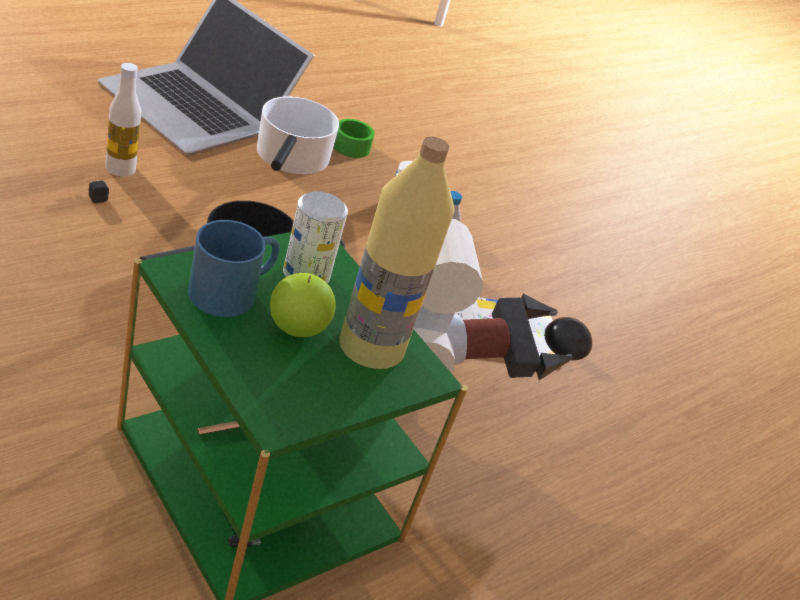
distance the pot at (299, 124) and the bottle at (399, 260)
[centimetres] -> 119 centimetres
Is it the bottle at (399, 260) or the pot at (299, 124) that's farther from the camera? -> The pot
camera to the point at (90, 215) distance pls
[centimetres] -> 186 centimetres
